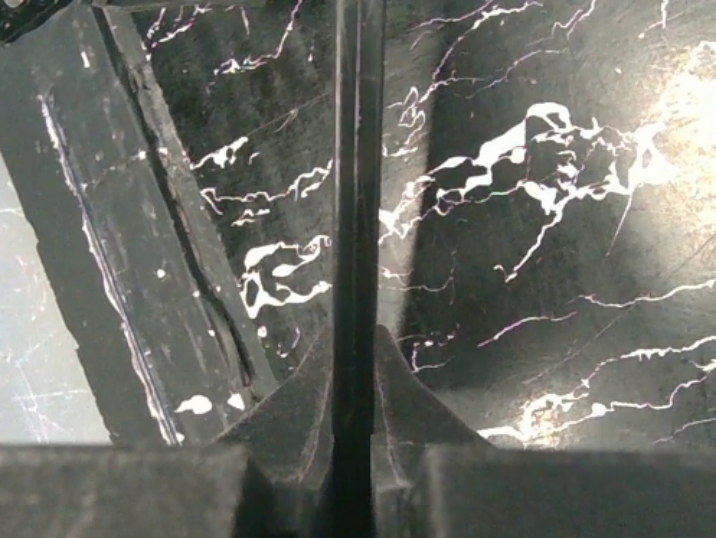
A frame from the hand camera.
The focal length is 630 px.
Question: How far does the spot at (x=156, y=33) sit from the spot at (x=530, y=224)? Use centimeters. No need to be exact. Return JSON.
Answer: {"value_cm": 25}

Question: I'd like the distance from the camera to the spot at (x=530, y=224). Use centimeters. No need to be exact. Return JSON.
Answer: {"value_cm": 32}

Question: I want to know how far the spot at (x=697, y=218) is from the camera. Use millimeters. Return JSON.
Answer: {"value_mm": 286}

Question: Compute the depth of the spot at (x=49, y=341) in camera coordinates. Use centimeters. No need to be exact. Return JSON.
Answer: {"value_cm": 46}

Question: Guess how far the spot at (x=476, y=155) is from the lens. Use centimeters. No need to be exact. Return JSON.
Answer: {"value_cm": 32}

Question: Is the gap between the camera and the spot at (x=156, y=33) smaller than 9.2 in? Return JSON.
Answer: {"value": false}

